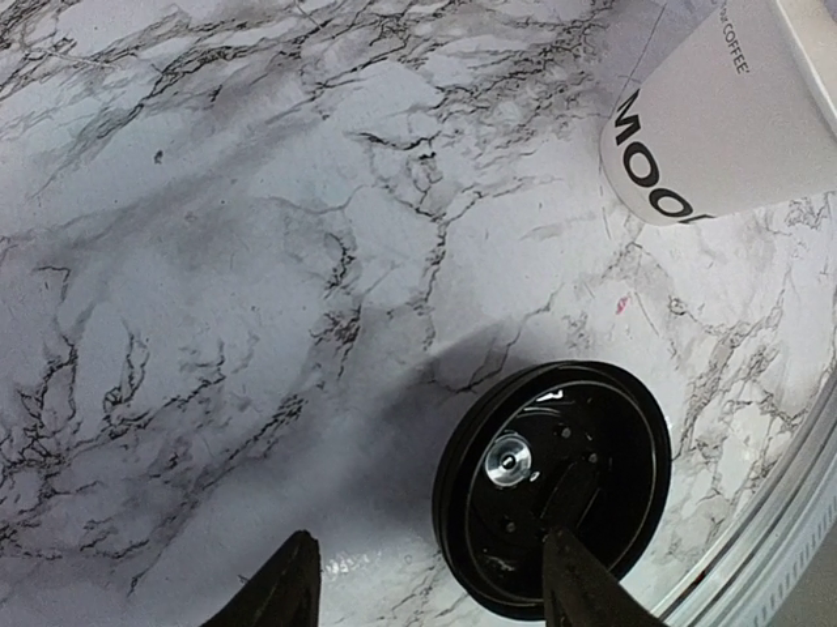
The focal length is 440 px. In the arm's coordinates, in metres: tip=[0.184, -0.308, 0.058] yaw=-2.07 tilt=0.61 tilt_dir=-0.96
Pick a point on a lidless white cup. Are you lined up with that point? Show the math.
Lidless white cup: pixel (727, 131)
Where the gripper would land if lowered vertically: (387, 495)
Offset right in the picture: about 0.097 m
Offset up in the picture: about 0.114 m
Picture right, in the arm's axes = (cos(yaw), sin(yaw)) = (cos(-2.07), sin(-2.07)) = (-0.479, -0.878)
Picture up, in the arm's axes = (-sin(yaw), cos(yaw)) = (0.878, -0.479)
Move = offset right * picture right + offset up * picture up = 0.097 * (-0.479, -0.878) + 0.114 * (0.878, -0.479) = (0.054, -0.140) m
Goal = tip + move = (0.184, -0.308) + (0.054, -0.140) = (0.238, -0.448) m
Length of the move = sqrt(0.054^2 + (-0.140)^2) = 0.150 m
Lined up (within 0.02 m)? 0.150 >= 0.02, so no
